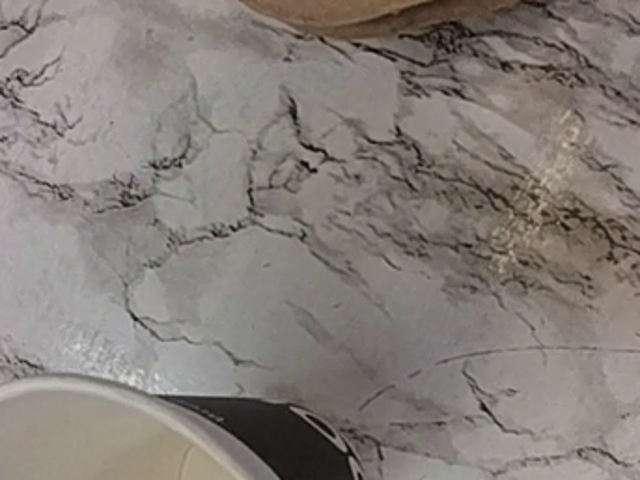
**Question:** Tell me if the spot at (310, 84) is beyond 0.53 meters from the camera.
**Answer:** No

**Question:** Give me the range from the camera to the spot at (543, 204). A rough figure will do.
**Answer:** Around 20 centimeters

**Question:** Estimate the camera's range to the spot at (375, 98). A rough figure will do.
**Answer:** Around 22 centimeters

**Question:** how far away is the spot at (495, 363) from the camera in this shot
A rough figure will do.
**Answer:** Around 20 centimeters

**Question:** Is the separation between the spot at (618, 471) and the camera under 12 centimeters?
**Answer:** No

